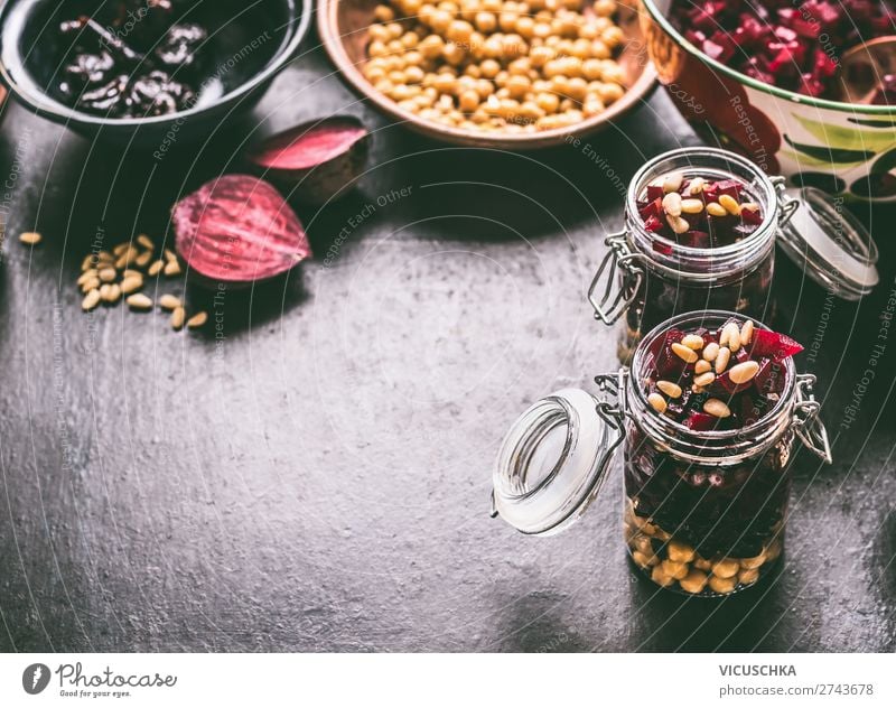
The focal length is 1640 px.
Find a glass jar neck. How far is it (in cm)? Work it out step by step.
Pixel: (705, 440)
Edge pixels: (631, 369), (774, 443)
Size in the image = sqrt((774 - 631)^2 + (443 - 369)^2) = 161 px
Actual size ≈ 7.4 cm
Distance from the camera = focal length * actual size / size in the image = 1640 * 7.4 / 161 = 75.4 cm
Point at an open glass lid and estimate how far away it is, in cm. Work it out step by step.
Pixel: (552, 463)
Edge pixels: (515, 527), (591, 396)
Size in the image = sqrt((591 - 515)^2 + (527 - 396)^2) = 151 px
Actual size ≈ 7.4 cm
Distance from the camera = focal length * actual size / size in the image = 1640 * 7.4 / 151 = 80.4 cm
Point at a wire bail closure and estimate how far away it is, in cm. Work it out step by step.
Pixel: (628, 279)
Edge pixels: (606, 324), (626, 231)
Size in the image = sqrt((626 - 606)^2 + (324 - 231)^2) = 95 px
Actual size ≈ 4.9 cm
Distance from the camera = focal length * actual size / size in the image = 1640 * 4.9 / 95 = 84.6 cm
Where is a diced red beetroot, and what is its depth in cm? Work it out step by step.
Pixel: (773, 345)
Edge pixels: (750, 342), (802, 350)
Size in the image = sqrt((802 - 750)^2 + (350 - 342)^2) = 53 px
Actual size ≈ 2.4 cm
Distance from the camera = focal length * actual size / size in the image = 1640 * 2.4 / 53 = 74.3 cm
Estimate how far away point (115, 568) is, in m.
0.863
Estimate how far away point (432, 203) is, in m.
0.967
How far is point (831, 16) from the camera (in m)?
0.918
